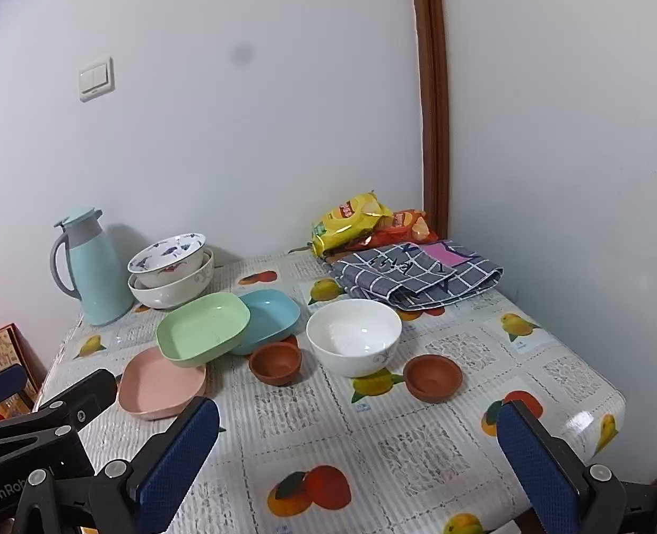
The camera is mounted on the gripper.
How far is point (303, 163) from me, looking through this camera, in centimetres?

about 75.4 centimetres

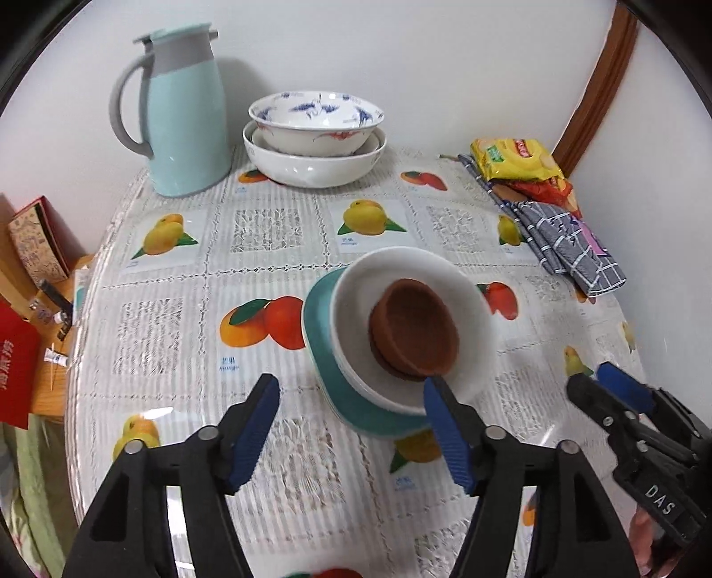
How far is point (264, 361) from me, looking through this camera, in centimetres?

about 21.6 centimetres

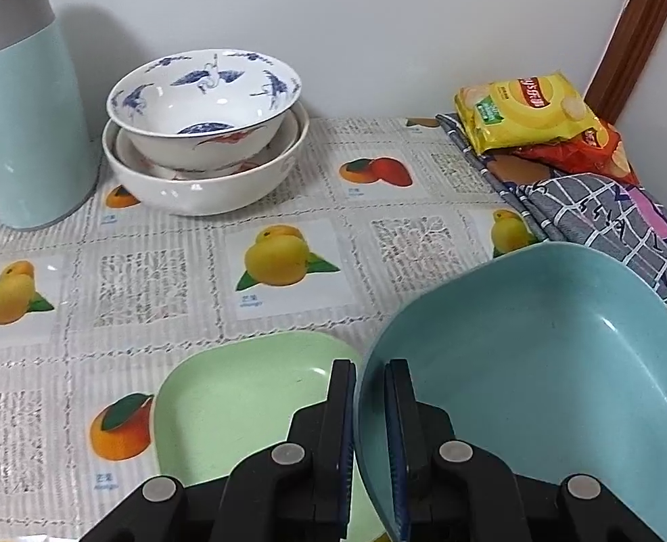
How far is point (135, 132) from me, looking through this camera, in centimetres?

about 28.2 centimetres

